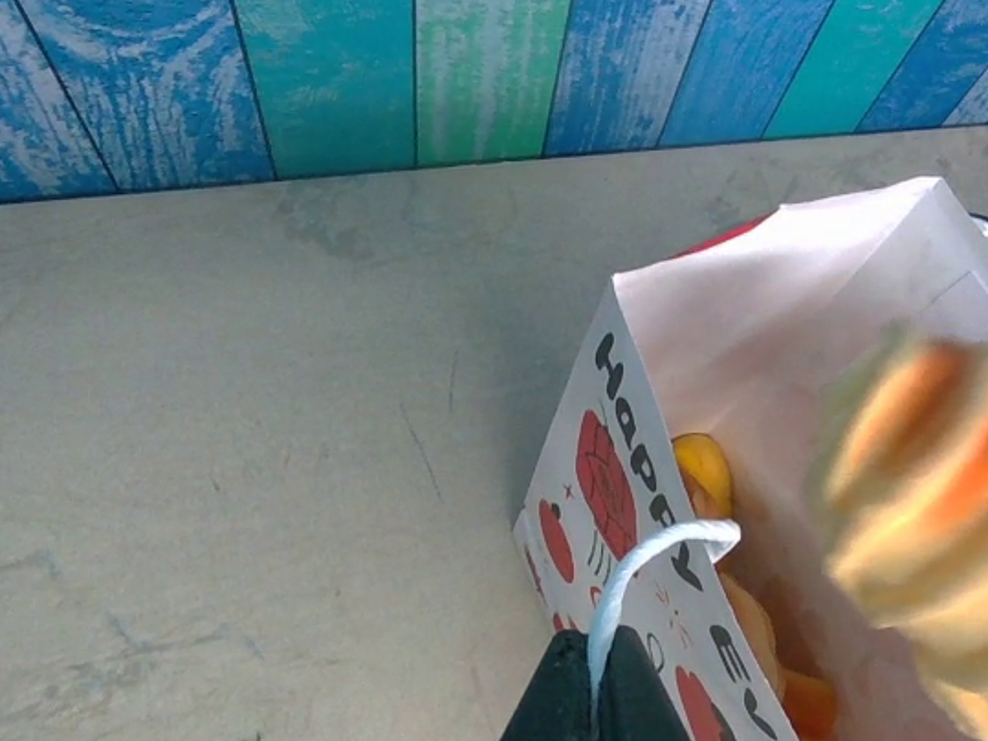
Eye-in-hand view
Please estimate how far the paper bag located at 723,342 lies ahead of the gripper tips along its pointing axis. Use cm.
The paper bag located at 723,342: 17.0 centimetres.

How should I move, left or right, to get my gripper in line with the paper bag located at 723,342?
I'd say right.

